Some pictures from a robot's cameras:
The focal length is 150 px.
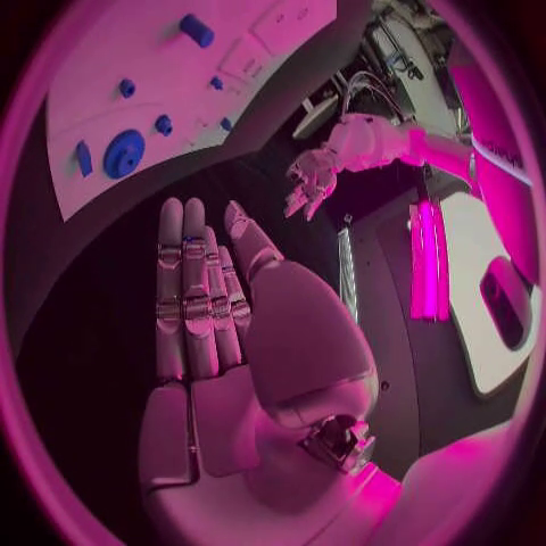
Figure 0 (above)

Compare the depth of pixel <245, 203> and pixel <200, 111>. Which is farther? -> pixel <245, 203>
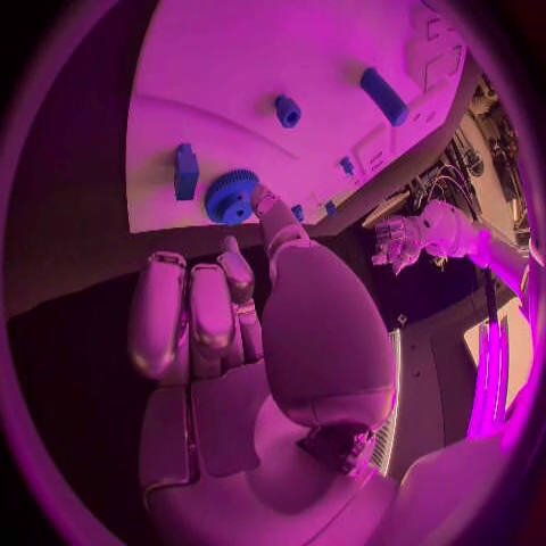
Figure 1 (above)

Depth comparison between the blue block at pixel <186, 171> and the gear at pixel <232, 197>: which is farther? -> the gear
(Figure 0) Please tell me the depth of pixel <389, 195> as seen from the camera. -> 2.11m
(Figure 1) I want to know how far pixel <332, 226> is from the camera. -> 0.52m
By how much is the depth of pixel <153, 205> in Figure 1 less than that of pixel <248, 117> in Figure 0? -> 0.24m
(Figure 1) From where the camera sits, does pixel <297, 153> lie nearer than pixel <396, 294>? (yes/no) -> yes
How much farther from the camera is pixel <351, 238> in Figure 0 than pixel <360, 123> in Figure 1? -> 2.30m
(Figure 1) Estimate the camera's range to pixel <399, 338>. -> 1.90m
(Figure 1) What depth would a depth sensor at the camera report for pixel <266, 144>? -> 0.11m
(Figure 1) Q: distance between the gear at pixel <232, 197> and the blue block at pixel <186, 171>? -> 0.06m
